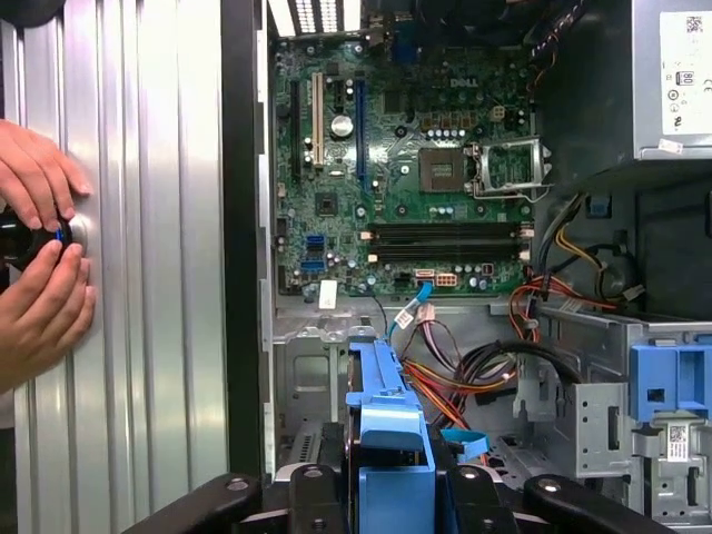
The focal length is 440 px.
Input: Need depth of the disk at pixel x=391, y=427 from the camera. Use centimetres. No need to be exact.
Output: Roughly 13 cm.
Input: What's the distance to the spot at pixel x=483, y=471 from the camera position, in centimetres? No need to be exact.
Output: Roughly 11 cm.
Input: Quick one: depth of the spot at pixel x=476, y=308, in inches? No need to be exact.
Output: Roughly 17 in.
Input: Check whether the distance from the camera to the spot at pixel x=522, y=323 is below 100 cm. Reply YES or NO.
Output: YES.
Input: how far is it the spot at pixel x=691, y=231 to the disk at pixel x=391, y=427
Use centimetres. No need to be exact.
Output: Roughly 36 cm.
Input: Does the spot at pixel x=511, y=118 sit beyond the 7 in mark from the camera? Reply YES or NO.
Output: YES.
